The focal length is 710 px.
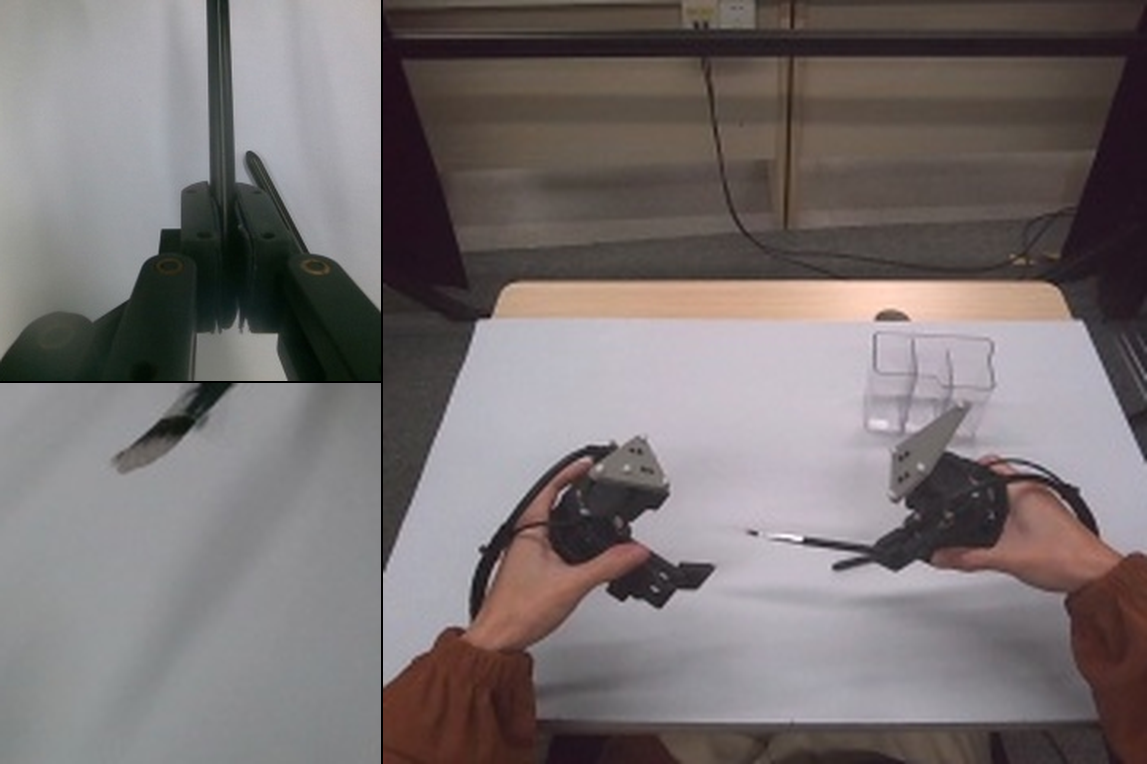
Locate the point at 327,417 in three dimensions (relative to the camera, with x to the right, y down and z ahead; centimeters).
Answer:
(4.4, -5.3, 26.4)

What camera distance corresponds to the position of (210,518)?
0.230m

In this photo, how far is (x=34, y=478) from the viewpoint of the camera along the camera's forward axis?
21.8 centimetres

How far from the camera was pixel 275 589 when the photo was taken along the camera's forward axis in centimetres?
22.4

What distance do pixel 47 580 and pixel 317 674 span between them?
81 mm

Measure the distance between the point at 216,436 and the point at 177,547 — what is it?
47 millimetres

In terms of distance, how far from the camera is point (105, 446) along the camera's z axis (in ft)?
0.761

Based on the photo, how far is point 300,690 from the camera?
21.0 cm

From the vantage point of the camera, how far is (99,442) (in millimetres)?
232

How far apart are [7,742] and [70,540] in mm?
65

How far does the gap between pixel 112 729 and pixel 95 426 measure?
0.102 metres

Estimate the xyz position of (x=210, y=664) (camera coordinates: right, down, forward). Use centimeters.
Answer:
(0.5, 2.6, 20.5)

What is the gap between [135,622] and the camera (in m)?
0.205

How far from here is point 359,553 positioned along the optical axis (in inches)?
9.42

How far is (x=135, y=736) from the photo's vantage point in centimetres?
18.8

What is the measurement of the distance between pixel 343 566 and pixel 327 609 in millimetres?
17

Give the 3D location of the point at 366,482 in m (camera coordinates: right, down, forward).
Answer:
(0.055, -0.029, 0.255)
